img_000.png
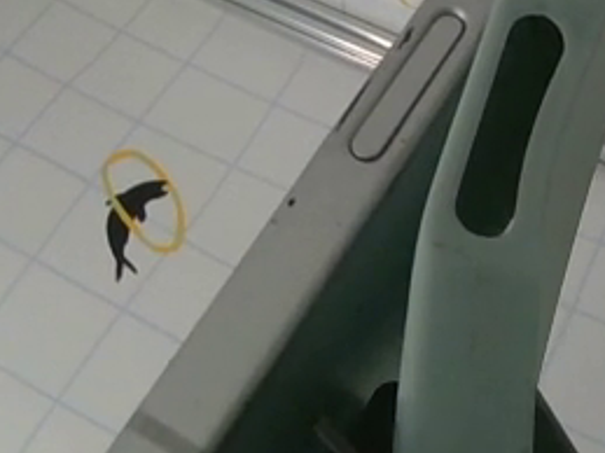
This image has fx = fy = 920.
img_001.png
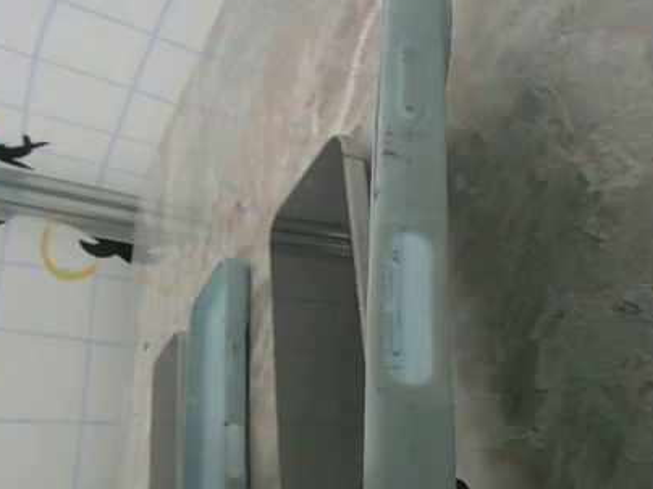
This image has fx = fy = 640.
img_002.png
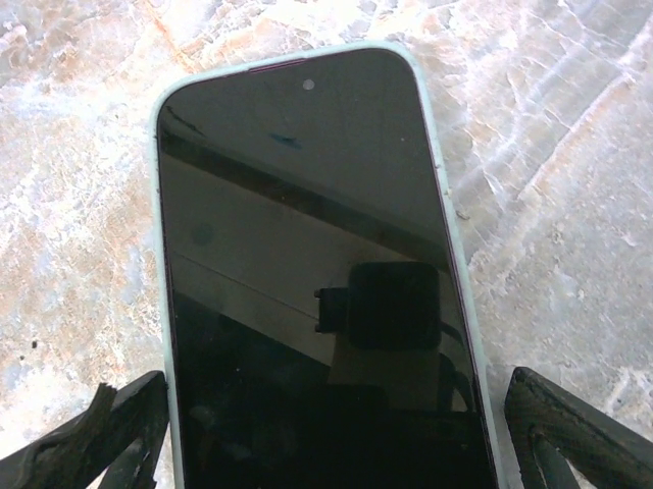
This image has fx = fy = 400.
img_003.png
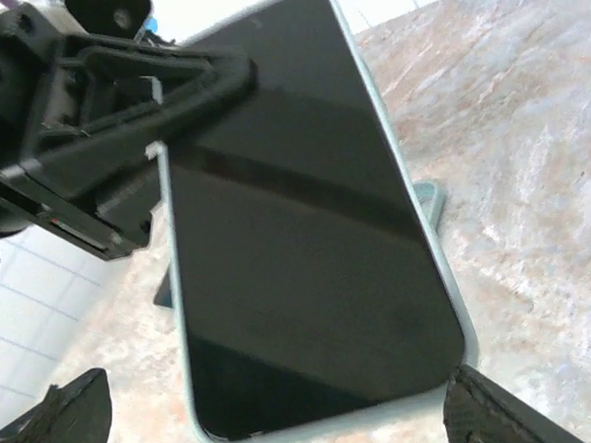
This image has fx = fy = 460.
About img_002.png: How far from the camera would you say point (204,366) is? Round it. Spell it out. Nine centimetres.
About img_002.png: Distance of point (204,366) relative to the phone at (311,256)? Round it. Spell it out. Four centimetres.
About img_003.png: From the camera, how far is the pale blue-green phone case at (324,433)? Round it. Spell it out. Ten centimetres.
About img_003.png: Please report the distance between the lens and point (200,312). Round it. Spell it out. Twelve centimetres.
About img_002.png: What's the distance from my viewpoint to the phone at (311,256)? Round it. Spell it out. Ten centimetres.
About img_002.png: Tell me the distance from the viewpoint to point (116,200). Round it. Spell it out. Twelve centimetres.
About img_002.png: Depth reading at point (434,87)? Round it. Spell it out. Eleven centimetres.
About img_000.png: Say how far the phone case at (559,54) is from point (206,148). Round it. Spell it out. Seventy-nine centimetres.
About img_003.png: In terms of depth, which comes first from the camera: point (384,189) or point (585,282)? Point (384,189).
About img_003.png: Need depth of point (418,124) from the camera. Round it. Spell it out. Forty-one centimetres.
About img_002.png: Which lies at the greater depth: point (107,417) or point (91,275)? Point (91,275).
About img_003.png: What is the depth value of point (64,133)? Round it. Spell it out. Fifteen centimetres.
